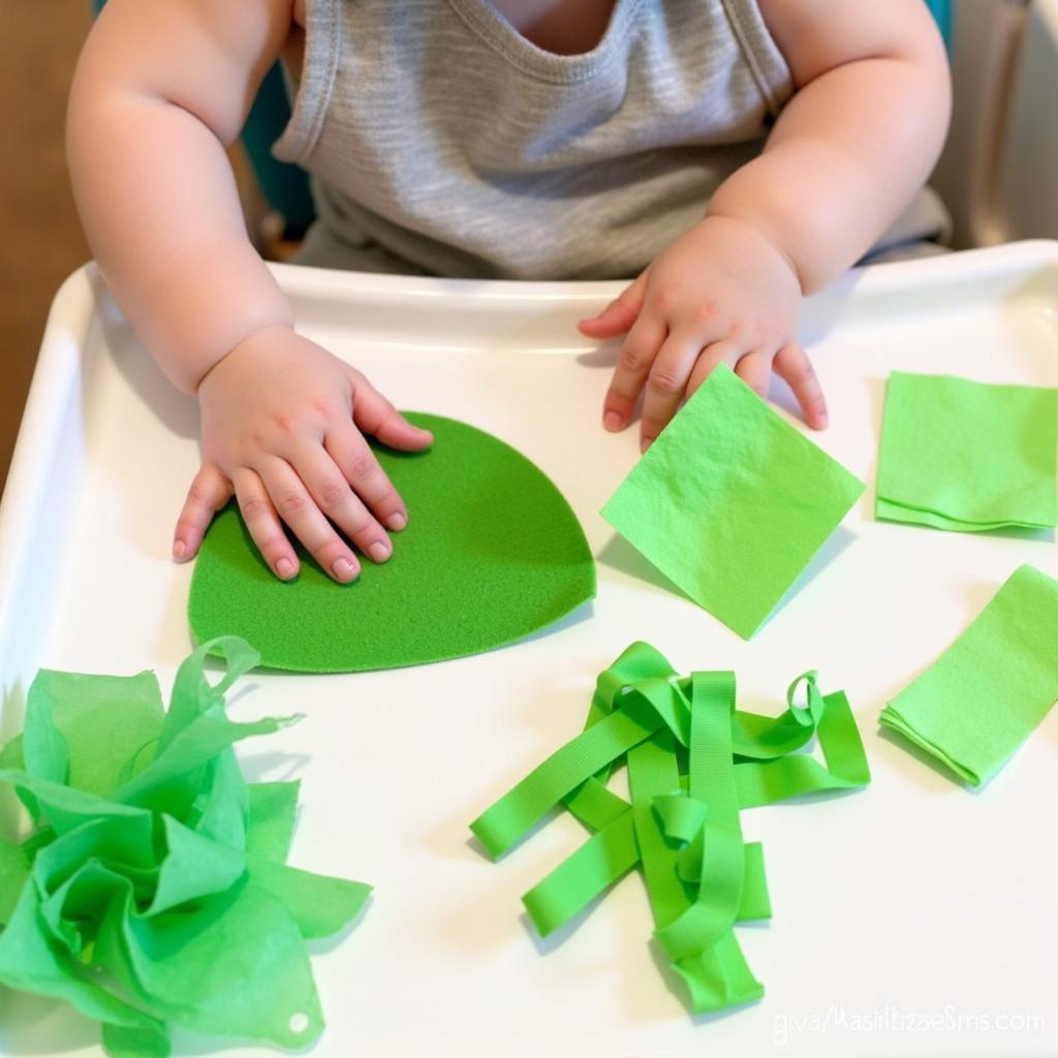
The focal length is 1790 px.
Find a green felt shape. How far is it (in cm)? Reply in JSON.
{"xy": [430, 578], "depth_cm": 70.3}
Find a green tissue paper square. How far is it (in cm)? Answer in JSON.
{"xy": [732, 501], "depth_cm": 71.5}
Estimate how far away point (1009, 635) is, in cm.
68.2
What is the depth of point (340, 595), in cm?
70.0
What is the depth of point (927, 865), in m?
0.624
